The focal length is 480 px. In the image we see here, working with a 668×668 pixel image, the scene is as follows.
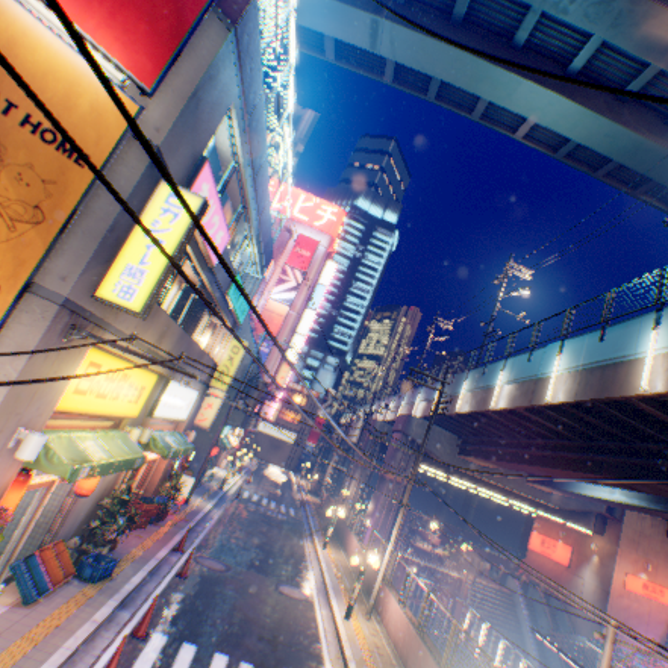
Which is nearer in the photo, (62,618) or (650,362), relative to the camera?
(62,618)

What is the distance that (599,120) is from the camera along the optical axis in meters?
20.8

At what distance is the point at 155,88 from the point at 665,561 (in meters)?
42.5

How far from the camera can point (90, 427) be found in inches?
488

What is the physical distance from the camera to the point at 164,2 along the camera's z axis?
8169 millimetres

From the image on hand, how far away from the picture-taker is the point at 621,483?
1844cm

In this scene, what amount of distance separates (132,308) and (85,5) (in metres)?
4.74

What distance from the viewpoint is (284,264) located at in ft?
195

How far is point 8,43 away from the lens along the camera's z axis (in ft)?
22.6

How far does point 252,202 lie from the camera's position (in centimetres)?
1638

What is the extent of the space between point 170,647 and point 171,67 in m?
12.4

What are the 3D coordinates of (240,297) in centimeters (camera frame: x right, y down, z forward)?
(-384, -162, 2089)

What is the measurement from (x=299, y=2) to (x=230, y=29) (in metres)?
15.8

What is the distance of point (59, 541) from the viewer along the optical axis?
13.5m

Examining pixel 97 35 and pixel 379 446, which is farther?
pixel 379 446

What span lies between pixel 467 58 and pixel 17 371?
21294 mm

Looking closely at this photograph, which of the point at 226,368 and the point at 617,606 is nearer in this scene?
the point at 226,368

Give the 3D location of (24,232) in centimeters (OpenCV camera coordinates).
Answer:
(-439, -150, 742)

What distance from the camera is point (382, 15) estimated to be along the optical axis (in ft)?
68.2

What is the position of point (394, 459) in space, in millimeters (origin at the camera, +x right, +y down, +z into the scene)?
(4419, 8676, 34456)

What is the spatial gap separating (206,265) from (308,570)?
15734mm

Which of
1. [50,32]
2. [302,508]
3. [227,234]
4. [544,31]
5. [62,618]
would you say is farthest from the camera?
[302,508]

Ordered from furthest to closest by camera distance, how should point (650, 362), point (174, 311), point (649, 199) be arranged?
point (649, 199) > point (174, 311) > point (650, 362)
